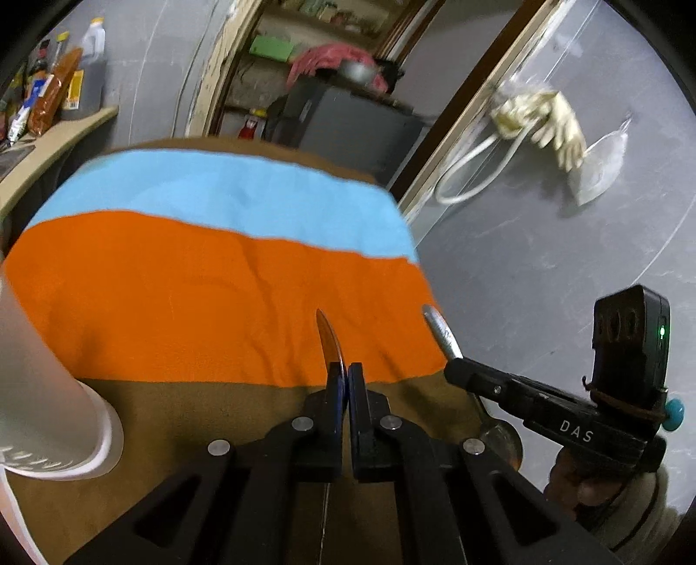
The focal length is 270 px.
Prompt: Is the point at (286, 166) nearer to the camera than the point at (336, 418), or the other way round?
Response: The point at (336, 418).

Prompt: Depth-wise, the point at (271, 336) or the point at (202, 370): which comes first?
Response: The point at (202, 370).

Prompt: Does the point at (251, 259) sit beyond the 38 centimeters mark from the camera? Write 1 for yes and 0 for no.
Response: 0

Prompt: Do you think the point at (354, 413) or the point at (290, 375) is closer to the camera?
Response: The point at (354, 413).

